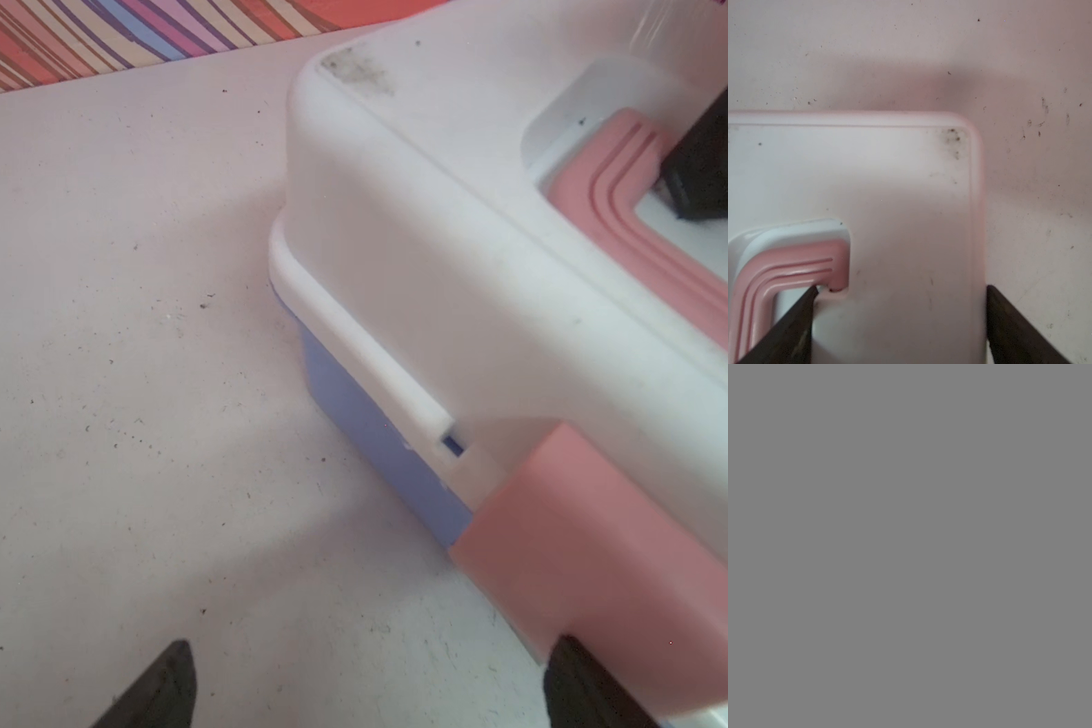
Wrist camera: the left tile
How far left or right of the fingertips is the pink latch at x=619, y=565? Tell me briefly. 43 millimetres to the right, approximately.
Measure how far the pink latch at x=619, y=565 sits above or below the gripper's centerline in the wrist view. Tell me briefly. Approximately 30 millimetres up.
